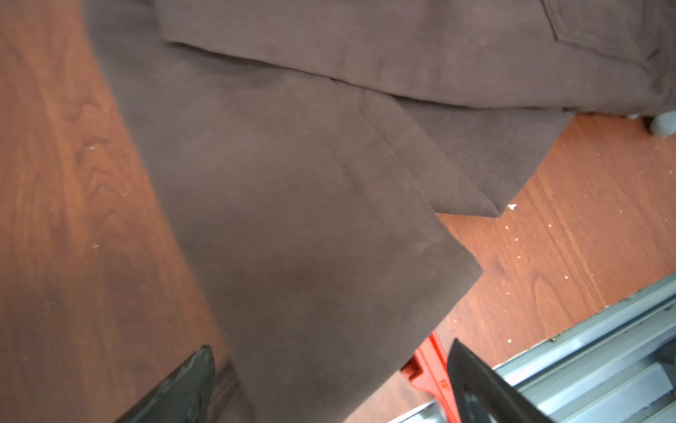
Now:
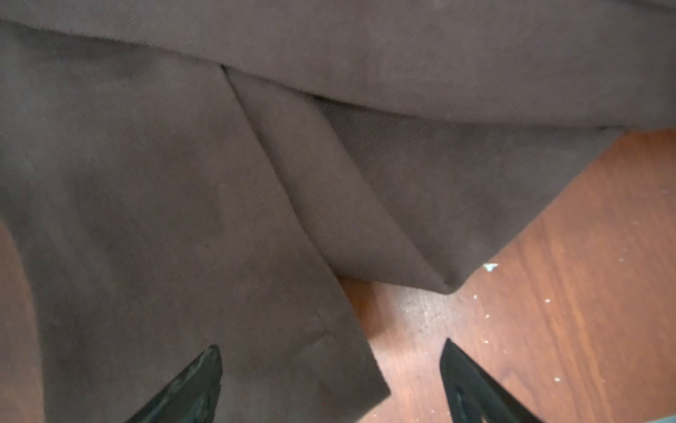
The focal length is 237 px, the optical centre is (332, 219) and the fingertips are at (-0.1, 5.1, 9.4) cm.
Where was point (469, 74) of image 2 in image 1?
[497, 80]
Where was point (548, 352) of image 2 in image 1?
[557, 259]
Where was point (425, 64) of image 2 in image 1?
[474, 74]
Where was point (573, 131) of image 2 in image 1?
[550, 112]
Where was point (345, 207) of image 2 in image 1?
[430, 163]
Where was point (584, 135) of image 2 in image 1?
[555, 115]
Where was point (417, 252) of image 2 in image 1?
[478, 189]
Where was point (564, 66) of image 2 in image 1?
[543, 76]
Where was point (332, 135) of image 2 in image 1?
[412, 121]
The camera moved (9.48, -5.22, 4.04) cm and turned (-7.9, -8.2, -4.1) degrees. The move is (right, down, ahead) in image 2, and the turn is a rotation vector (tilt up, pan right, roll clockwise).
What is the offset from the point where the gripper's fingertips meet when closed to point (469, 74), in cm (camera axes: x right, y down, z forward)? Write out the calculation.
Same point in image 1: (497, 80)
Lens distortion: small
Without the rotation = (497, 80) rotated by (7.9, 8.2, 4.1) degrees = (589, 25)
Parallax in x = 589 − 469 = 120 px
Pixels from centre = 589 − 332 = 257 px
Depth = (focal length × move right − pixels from centre × move ahead) / parallax = (237 × 9.48 − 257 × 4.04) / 120 = (2246.76 − 1038.28) / 120 = 1208.48 / 120 = 10.1 cm
Right of the camera ≈ 5.9 cm
Down from the camera ≈ -5.8 cm
From the fingertips = (right, down, depth) − fingertips = (5.9, -5.8, 10.1) − (-0.1, 5.1, 9.4) = (6.0, -10.9, 0.7) cm
Would closing now pinch that exact spot? no
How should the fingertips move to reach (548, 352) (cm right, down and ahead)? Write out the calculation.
Same point in image 1: (557, 259)
Lens distortion: small
Without the rotation = (557, 259) rotated by (7.9, 8.2, 4.1) degrees = (623, 249)
Parallax in y = 249 − 352 = -103 px
Pixels from centre = 249 − 219 = 30 px
Depth = (focal length × move down − pixels from centre × move ahead) / parallax = (237 × (-5.22) − 30 × 4.04) / (-103) = (-1237.14 − 121.2) / (-103) = -1358.34 / (-103) = 13.2 cm
Right of the camera ≈ 12.1 cm
Down from the camera ≈ 6.9 cm
From the fingertips = (right, down, depth) − fingertips = (12.1, 6.9, 13.2) − (-0.1, 5.1, 9.4) = (12.2, 1.8, 3.8) cm
Would closing now pinch that exact spot? no
